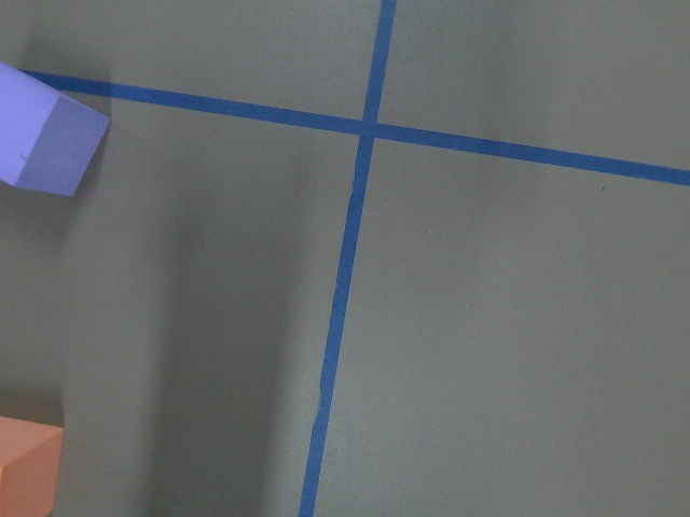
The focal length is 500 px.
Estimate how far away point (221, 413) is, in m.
0.349
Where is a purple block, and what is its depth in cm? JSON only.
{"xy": [51, 134], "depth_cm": 29.6}
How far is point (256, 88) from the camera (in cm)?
34.4
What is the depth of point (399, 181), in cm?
34.3
